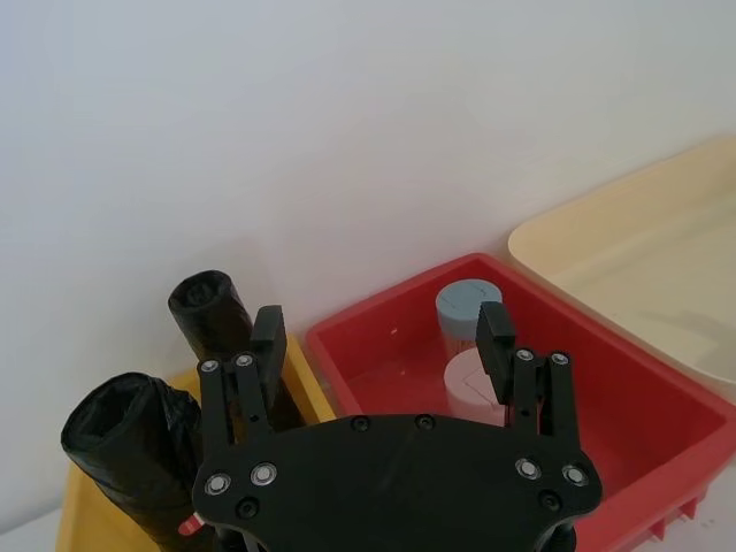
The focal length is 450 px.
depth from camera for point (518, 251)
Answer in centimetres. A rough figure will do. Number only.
42
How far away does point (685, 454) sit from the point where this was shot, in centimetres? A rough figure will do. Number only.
23
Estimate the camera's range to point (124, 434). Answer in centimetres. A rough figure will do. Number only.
19
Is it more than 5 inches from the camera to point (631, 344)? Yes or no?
yes
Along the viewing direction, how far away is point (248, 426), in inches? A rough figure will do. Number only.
5
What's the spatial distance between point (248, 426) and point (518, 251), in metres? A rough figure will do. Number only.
0.35
